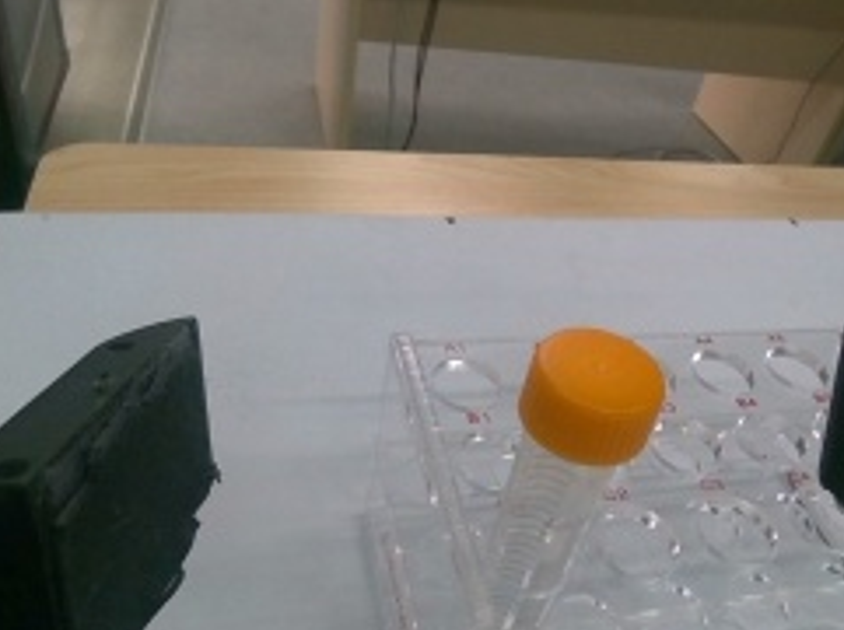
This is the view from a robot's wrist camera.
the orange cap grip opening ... 2.0cm
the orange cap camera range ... 11.4cm
